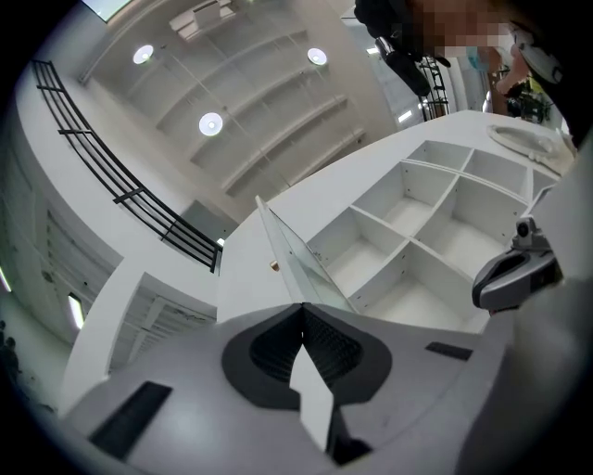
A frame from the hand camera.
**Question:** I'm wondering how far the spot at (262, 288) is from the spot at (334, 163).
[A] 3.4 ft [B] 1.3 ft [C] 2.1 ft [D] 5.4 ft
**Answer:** [D] 5.4 ft

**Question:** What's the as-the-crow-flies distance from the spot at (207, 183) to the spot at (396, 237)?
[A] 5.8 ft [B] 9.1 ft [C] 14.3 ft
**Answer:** [C] 14.3 ft

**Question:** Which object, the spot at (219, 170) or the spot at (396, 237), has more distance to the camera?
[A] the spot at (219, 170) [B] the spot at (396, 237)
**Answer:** [A] the spot at (219, 170)

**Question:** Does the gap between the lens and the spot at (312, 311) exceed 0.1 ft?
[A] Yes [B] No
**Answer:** [A] Yes

